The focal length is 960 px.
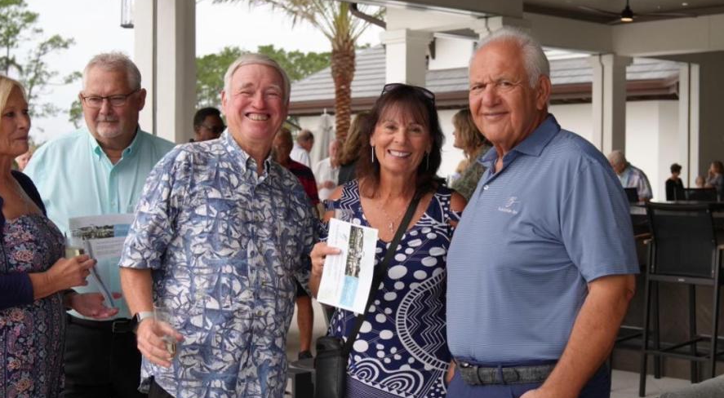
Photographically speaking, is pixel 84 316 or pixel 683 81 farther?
pixel 683 81

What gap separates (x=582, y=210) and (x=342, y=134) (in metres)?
19.4

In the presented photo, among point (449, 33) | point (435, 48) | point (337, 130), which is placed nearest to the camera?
point (449, 33)

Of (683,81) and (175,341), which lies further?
(683,81)

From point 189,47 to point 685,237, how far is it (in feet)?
16.1

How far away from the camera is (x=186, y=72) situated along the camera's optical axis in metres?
9.10

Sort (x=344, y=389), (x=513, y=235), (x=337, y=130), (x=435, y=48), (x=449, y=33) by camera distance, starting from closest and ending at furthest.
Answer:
(x=513, y=235)
(x=344, y=389)
(x=449, y=33)
(x=337, y=130)
(x=435, y=48)

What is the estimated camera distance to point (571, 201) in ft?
7.49

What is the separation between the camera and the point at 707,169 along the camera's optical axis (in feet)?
74.9

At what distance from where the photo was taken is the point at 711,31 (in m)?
17.6

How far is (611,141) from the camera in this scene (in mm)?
18472

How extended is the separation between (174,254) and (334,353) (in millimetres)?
586

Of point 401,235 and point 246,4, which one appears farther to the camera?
point 246,4

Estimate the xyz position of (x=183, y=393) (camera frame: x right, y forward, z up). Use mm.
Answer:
(-491, 2643, -535)

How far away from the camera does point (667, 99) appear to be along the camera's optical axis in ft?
79.3

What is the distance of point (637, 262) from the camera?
2351mm

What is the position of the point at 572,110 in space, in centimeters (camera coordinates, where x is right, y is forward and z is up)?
(539, 2457, 227)

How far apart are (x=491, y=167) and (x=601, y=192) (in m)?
0.42

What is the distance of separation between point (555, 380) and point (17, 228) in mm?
1663

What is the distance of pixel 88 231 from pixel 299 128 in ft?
85.0

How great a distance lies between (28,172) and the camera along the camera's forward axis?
3537 millimetres

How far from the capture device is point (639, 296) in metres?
7.61

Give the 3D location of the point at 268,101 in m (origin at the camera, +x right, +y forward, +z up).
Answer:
(-0.27, 2.77, 0.28)
